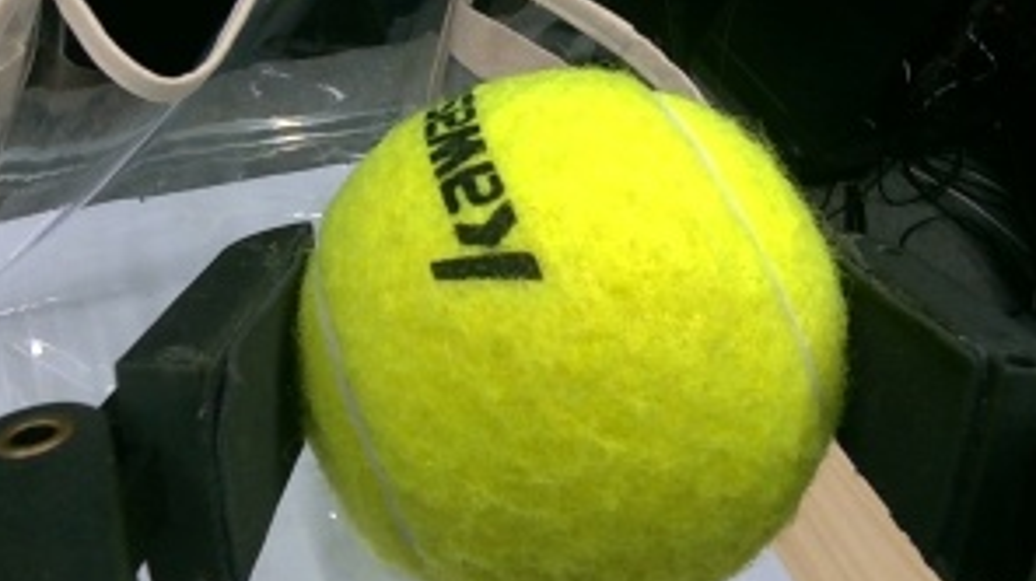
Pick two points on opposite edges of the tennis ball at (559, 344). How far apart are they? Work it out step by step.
Real size: about 5.8 cm
Edges: (298, 330), (843, 360)
Size in the image = sqrt((843 - 298)^2 + (360 - 330)^2) = 546 px
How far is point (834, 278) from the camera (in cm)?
8.4
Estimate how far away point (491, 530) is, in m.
0.072
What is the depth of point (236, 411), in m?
0.071
